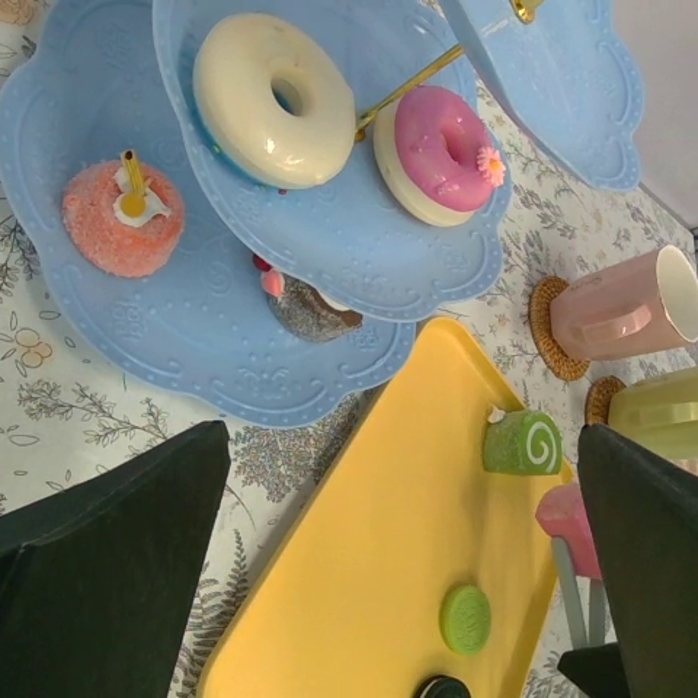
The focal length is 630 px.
Query: If the white doughnut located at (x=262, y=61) and the green roll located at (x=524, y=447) were accidentally swapped, on which side of the green roll would the white doughnut then be, left or right?
Result: right
Query: To centre the green roll in the frame, would a left or right pan of the camera help?
Result: right
